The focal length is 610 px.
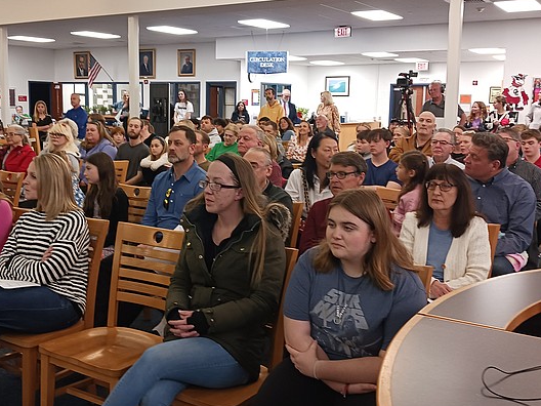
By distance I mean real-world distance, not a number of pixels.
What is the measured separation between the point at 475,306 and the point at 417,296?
0.19 metres

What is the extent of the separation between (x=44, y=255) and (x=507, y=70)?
10222 mm

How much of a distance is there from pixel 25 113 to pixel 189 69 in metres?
4.95

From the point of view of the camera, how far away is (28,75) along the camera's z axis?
1719 cm

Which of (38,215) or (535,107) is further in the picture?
(535,107)

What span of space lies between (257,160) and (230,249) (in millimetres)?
1372

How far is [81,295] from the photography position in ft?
9.28

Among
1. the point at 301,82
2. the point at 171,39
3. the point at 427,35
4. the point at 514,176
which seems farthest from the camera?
the point at 301,82

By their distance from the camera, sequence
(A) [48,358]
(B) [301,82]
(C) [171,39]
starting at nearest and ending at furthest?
(A) [48,358], (C) [171,39], (B) [301,82]

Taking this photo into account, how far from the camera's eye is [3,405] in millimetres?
2998

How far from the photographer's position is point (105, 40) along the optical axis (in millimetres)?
15587

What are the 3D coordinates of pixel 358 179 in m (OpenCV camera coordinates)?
(0.46, -0.12, 3.30)

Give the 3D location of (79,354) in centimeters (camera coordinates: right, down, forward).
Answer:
(-78, 62, 246)

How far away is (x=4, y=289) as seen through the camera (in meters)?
2.62

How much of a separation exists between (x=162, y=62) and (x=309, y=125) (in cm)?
909

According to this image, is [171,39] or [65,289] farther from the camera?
[171,39]

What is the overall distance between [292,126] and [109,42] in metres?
7.49

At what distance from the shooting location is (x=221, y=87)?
16.1m

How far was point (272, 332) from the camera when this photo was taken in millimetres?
2485

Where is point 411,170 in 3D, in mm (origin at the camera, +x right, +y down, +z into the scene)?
(877, -204, 3901)

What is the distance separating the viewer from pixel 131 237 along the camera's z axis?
277cm

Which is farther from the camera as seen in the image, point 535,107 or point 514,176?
point 535,107

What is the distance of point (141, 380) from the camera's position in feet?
7.09
